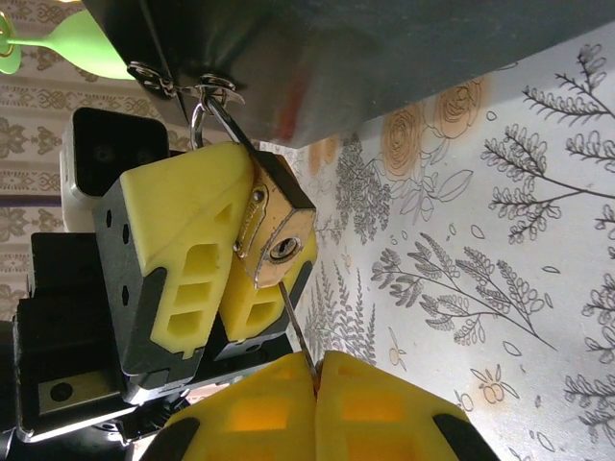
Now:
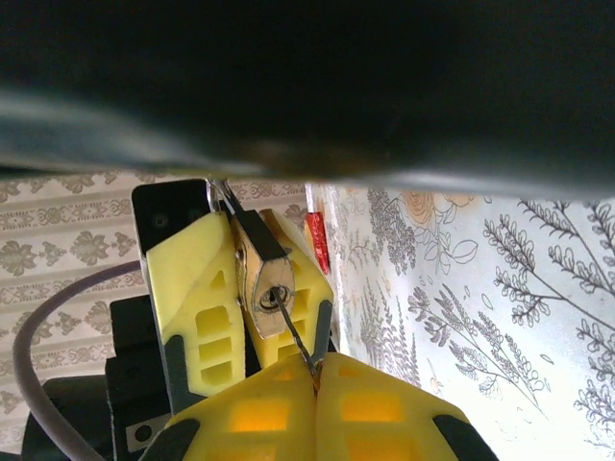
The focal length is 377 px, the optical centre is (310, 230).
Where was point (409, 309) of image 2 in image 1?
[373, 278]
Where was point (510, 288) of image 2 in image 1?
[511, 205]
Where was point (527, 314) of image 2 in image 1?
[529, 227]
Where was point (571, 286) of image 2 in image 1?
[593, 173]
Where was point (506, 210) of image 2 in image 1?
[515, 119]
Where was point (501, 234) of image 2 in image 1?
[504, 149]
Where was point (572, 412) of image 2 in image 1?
[579, 321]
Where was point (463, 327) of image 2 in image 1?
[442, 274]
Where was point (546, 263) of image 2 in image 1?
[562, 159]
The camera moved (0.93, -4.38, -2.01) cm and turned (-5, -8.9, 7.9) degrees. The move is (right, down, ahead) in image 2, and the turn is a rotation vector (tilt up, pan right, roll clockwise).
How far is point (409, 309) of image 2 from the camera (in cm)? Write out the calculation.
Match in image 1: (373, 278)
Lens distortion: small
With the camera's turn undone = (373, 278) rotated by (5, 8.9, -7.9) degrees = (439, 233)
Disparity in y = 233 - 309 = -76 px
Pixels from centre = 233 - 230 = 3 px
Depth = (focal length * move down - pixels from centre * move ahead) / disparity = (377 * (-4.38) - 3 * (-2.01)) / (-76) = (-1651.26 - (-6.03)) / (-76) = -1645.23 / (-76) = 21.6 cm
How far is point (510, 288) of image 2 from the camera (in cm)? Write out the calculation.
Match in image 1: (511, 205)
Lens distortion: small
With the camera's turn undone = (511, 205) rotated by (5, 8.9, -7.9) degrees = (588, 132)
Disparity in y = 132 - 288 = -156 px
Pixels from centre = 132 - 230 = -98 px
Depth = (focal length * move down - pixels from centre * move ahead) / disparity = (377 * (-4.38) - (-98) * (-2.01)) / (-156) = (-1651.26 - 196.98) / (-156) = -1848.24 / (-156) = 11.8 cm
